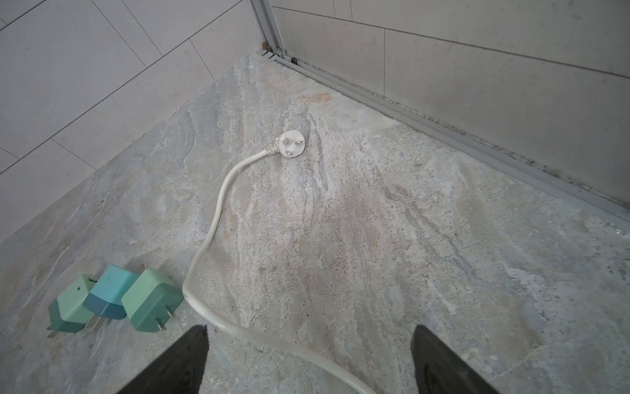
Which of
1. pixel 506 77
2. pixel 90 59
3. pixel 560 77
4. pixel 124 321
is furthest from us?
pixel 90 59

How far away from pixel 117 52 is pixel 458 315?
0.60 m

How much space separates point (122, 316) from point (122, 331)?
0.047 feet

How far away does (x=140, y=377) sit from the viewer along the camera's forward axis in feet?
0.22

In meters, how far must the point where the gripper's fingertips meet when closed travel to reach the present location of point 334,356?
0.09

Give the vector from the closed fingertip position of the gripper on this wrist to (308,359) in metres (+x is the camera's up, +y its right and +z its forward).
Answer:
(-0.052, 0.005, 0.070)

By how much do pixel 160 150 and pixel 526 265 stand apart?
1.663 ft

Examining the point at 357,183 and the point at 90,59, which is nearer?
the point at 357,183

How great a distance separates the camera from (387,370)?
154mm

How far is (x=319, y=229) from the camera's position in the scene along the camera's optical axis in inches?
8.81

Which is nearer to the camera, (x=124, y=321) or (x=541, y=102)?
(x=541, y=102)

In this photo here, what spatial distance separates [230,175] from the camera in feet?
0.93

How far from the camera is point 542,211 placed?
0.17 meters

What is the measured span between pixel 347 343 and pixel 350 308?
0.077ft

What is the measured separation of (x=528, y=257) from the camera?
0.16m

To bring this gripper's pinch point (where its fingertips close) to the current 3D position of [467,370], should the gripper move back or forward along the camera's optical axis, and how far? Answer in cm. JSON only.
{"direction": "back", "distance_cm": 2.7}

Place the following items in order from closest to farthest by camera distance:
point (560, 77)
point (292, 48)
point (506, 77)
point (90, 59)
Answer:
point (560, 77), point (506, 77), point (90, 59), point (292, 48)

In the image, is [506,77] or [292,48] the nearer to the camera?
[506,77]

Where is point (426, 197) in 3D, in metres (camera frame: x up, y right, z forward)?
(0.012, 0.114, 0.205)

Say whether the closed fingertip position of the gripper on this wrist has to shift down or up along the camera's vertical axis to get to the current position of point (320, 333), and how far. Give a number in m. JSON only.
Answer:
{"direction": "down", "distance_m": 0.041}

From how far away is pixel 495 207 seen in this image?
183 millimetres

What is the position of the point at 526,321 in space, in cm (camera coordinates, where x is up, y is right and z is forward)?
(-6.6, 14.6, 14.4)

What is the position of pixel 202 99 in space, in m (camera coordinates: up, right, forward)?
(0.212, -0.205, 0.447)

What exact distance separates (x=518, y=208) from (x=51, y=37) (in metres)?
0.65

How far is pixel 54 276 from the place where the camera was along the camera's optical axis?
32.2 centimetres

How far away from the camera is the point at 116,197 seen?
37.3 cm

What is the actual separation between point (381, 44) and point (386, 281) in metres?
0.29
